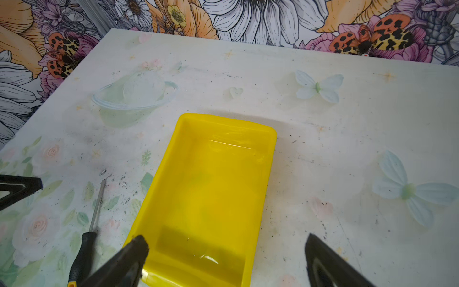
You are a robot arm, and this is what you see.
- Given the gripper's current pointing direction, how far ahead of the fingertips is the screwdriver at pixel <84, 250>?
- 12.6 centimeters in the pointing direction.
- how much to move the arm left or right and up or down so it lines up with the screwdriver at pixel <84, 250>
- Jog 25.6 centimeters left and 19.9 centimeters down.
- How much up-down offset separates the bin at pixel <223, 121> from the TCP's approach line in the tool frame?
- Shift 0.1 centimeters up to line up.
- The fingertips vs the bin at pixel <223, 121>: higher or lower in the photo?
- The fingertips are lower in the photo.
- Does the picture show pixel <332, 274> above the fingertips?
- No.
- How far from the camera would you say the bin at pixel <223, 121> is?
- Approximately 28.7 centimeters.
